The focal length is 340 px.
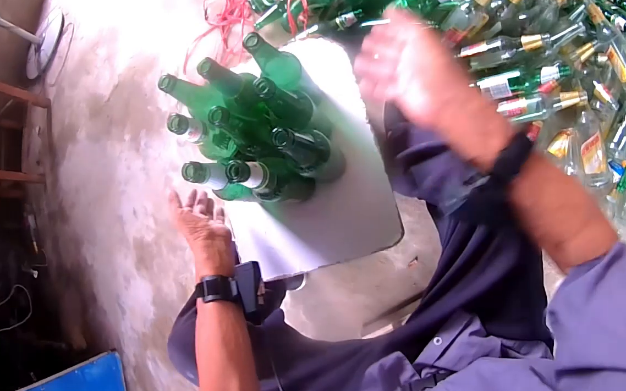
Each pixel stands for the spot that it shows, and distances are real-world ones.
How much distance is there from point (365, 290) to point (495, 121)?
64.9cm

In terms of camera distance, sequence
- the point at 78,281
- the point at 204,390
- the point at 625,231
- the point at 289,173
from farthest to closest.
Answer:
the point at 78,281 → the point at 625,231 → the point at 289,173 → the point at 204,390

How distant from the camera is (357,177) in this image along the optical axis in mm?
603

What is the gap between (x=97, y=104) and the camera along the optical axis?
111.2 cm

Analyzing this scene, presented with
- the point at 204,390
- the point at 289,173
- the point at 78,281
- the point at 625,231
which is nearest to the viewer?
the point at 204,390

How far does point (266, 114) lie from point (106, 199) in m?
0.902

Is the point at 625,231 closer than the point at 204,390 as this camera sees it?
No

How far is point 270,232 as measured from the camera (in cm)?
64.8

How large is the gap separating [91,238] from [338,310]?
0.957 m

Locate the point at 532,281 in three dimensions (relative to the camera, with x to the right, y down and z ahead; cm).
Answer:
(26.1, 10.9, 34.0)

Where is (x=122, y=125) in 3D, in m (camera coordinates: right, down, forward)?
(-0.697, -0.238, 1.065)

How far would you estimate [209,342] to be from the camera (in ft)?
1.275

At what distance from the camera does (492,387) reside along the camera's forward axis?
26.8 cm

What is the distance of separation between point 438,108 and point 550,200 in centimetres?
13.5

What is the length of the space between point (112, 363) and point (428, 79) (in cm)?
134.2

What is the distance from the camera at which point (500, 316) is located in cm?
36.5

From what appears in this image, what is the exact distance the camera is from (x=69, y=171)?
1140mm

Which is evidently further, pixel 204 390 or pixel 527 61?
pixel 527 61

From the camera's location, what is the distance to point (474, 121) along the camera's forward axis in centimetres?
26.5

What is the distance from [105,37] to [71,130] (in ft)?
1.329

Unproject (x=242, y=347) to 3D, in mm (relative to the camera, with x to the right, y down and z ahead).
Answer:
(-96, 194, 399)

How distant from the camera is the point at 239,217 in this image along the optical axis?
66.9 centimetres
